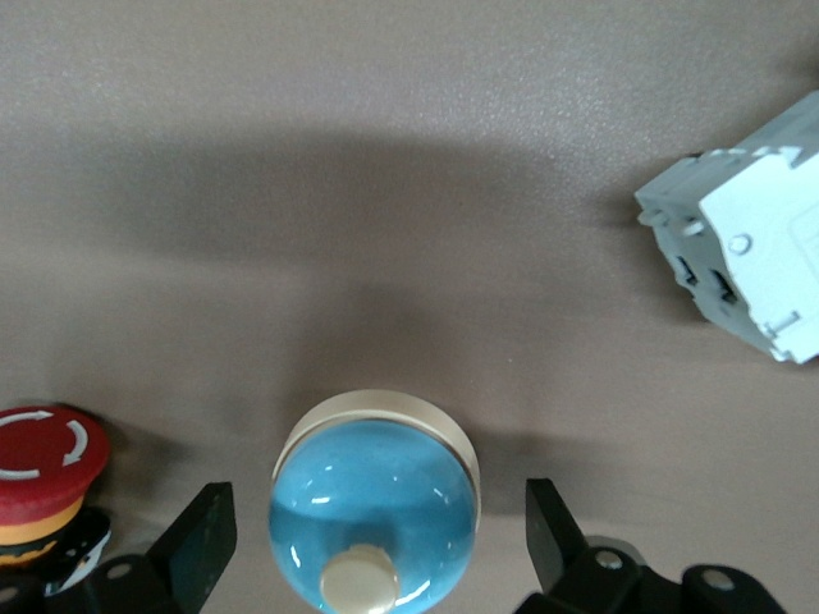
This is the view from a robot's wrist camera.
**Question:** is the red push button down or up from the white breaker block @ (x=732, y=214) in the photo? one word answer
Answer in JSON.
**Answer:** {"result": "down"}

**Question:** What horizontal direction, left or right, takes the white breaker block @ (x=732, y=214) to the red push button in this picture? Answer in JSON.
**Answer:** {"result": "left"}

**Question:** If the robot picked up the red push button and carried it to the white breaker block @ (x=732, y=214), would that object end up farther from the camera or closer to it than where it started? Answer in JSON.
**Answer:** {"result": "closer"}

